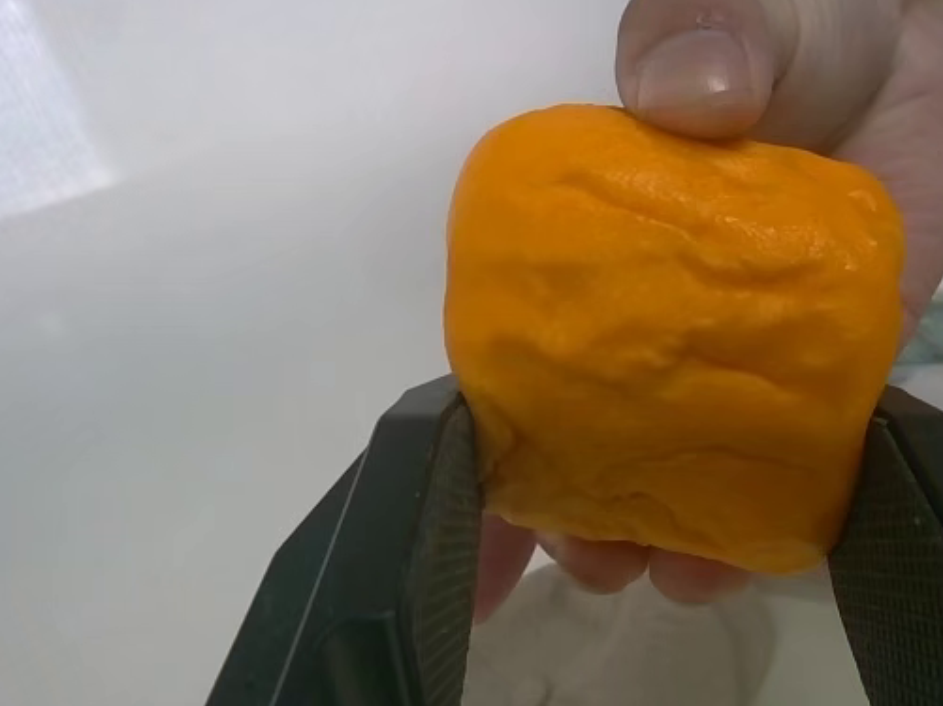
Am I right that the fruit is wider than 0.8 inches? Yes.
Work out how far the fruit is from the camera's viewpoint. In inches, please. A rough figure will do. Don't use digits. Three inches.
